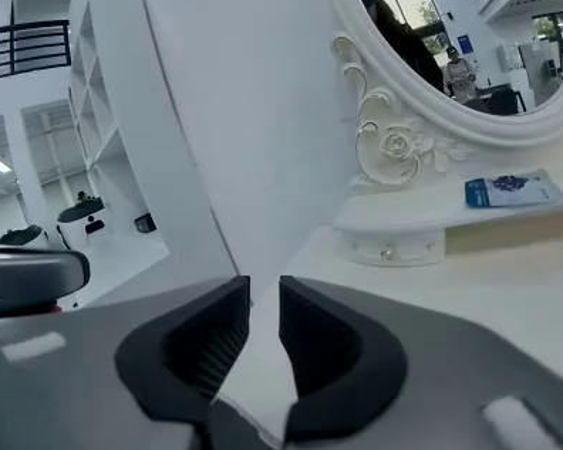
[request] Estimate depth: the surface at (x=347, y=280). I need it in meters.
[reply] ~0.382 meters.
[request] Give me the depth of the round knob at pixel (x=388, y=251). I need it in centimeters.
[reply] ~34.6 centimeters.
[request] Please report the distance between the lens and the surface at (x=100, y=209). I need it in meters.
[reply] ~1.471 meters.
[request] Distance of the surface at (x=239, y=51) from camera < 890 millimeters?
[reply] Yes.
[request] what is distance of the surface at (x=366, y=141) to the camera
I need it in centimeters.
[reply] ~38.1 centimeters.
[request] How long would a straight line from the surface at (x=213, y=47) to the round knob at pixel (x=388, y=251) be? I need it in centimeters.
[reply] ~71.3 centimeters.
